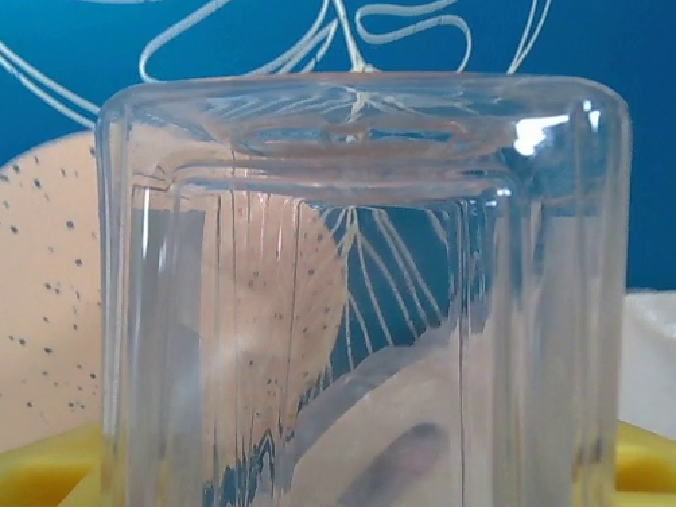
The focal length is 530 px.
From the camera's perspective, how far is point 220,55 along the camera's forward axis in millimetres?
198

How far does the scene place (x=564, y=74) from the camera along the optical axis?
24.8cm

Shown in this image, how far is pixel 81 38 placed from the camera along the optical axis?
182mm

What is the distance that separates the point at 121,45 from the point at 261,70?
5.2 centimetres

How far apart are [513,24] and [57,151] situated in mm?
197

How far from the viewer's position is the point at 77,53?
0.18 meters

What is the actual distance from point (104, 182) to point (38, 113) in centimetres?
3.3

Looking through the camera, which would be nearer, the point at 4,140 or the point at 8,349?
the point at 4,140

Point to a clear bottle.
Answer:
(362,310)

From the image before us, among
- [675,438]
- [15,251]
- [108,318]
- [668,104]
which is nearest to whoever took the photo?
[15,251]

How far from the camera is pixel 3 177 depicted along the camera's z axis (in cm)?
18.9

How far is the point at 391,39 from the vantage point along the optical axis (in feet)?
0.71

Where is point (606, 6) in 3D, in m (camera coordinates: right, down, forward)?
(0.126, -0.116, 0.242)

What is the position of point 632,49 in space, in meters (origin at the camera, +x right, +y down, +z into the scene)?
(0.144, -0.100, 0.255)

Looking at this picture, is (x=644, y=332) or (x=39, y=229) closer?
(x=39, y=229)

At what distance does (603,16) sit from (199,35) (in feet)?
0.61

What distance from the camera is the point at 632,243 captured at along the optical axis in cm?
29.8

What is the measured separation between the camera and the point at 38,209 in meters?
0.20
